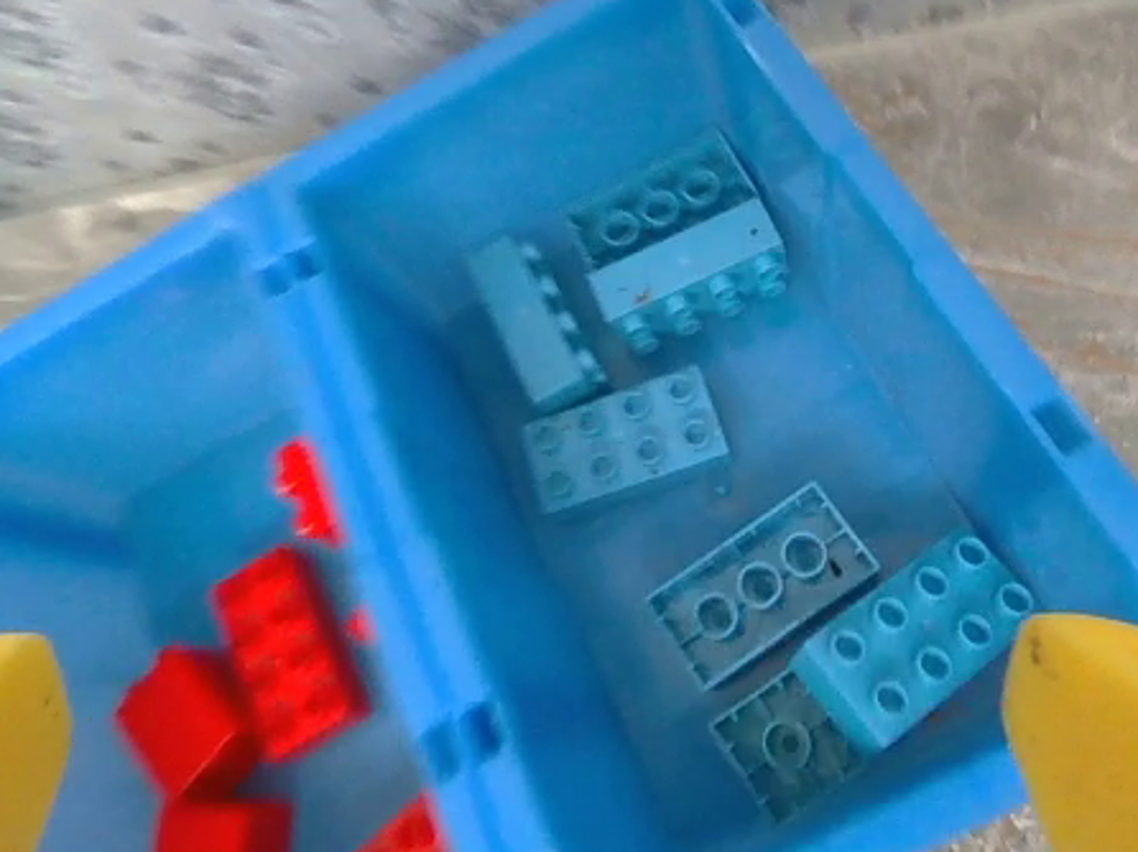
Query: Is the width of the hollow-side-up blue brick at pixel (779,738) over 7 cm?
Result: no
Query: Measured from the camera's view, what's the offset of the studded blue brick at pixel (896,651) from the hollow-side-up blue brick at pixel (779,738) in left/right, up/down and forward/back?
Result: right by 2.8 cm, up by 3.0 cm and back by 1.5 cm
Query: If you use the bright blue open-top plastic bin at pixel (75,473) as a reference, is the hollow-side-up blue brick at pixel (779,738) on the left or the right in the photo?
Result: right
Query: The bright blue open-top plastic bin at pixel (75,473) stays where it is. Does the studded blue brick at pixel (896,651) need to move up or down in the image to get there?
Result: up
